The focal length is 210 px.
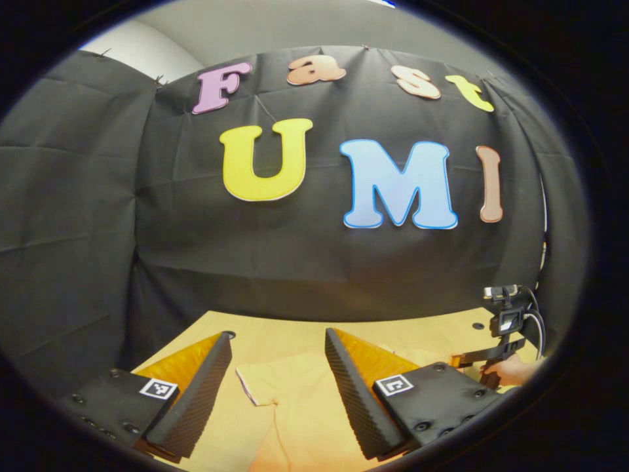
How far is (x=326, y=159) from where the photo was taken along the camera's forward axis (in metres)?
0.678

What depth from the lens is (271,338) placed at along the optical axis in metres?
0.588

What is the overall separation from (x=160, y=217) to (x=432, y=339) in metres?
1.195

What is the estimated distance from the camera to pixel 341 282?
689 mm

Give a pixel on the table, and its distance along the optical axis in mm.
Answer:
(414, 335), 580 mm

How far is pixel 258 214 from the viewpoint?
0.703 metres

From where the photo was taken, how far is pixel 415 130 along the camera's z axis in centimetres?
63.7

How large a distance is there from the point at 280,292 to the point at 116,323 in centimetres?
83.2

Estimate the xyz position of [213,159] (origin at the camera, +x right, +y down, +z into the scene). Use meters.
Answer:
(-0.395, -0.360, 0.727)

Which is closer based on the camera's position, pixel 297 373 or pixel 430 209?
pixel 297 373

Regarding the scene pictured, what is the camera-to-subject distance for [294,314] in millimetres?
712

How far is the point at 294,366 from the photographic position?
44.8 cm

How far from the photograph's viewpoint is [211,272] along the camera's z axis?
71.7 centimetres

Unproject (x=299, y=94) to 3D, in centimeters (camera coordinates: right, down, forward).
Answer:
(-2.7, -67.8, 70.0)

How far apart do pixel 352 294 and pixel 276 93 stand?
0.967 m

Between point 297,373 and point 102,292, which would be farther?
point 102,292

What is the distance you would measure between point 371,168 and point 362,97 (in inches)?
13.95
